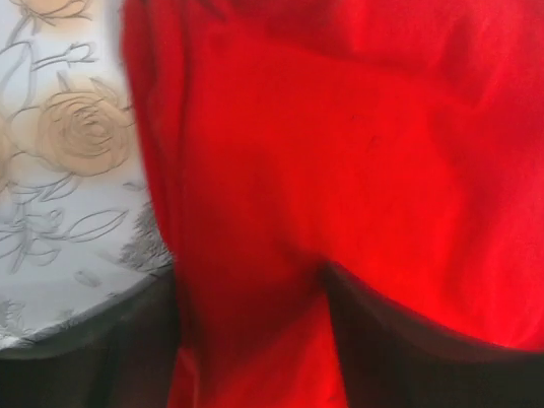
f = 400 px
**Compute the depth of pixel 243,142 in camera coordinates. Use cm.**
13.3 centimeters

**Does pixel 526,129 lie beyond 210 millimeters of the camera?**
No

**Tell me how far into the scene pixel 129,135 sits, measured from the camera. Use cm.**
12.6 centimeters

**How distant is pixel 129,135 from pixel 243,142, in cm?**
3.7 centimeters

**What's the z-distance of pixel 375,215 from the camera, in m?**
0.159 meters

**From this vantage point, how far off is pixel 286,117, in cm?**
13.7 centimeters

